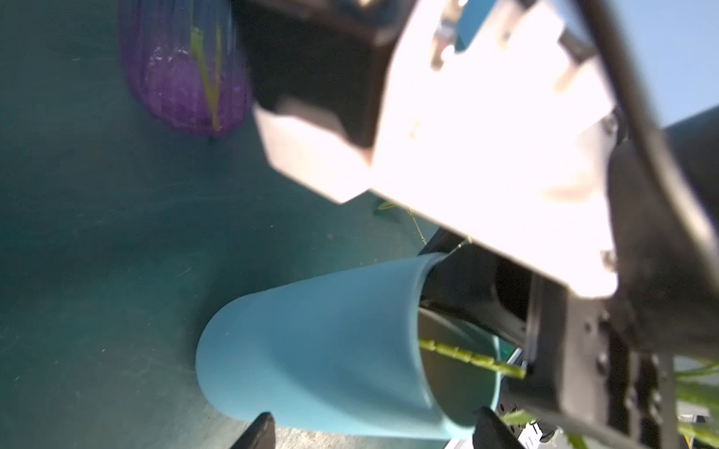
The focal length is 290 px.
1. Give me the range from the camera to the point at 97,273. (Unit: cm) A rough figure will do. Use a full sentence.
The distance from the camera to the point at 97,273 is 24 cm.
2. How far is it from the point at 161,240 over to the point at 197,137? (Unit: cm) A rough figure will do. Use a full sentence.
Measured in 3D, the distance from the point at 161,240 to the point at 197,137 is 10 cm.
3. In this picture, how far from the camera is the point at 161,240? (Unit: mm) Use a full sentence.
The distance from the camera to the point at 161,240 is 264 mm.
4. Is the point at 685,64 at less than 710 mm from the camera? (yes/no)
Yes.
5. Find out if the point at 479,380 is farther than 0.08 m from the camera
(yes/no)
Yes.
